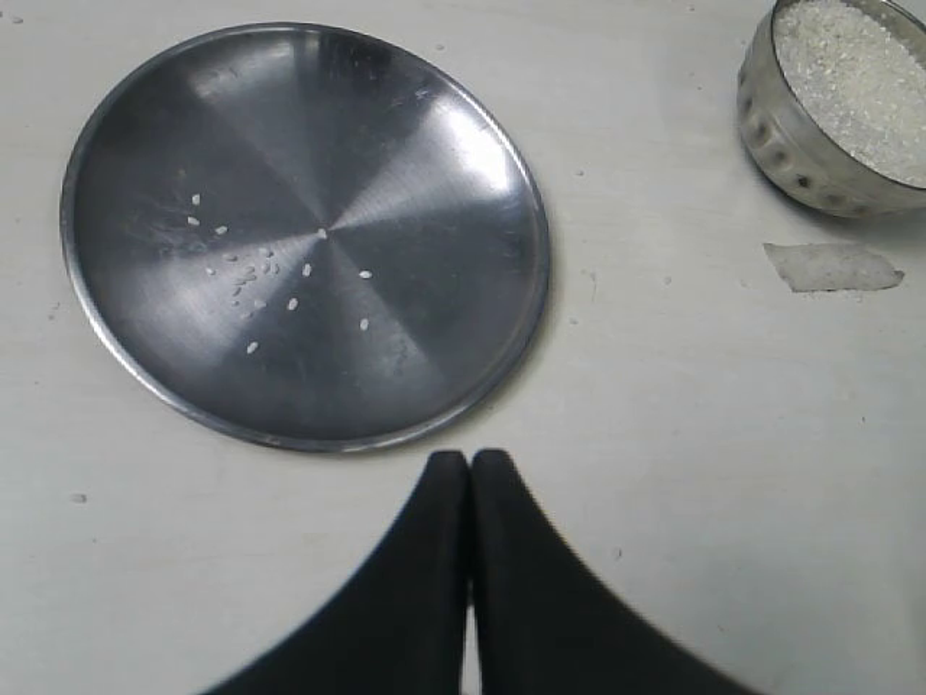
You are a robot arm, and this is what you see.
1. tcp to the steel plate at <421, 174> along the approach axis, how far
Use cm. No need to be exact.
about 23 cm
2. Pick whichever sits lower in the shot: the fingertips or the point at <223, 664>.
the point at <223, 664>
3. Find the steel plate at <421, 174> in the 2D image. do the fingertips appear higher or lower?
lower
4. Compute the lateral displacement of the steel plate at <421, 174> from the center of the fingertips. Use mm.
left: 20 mm
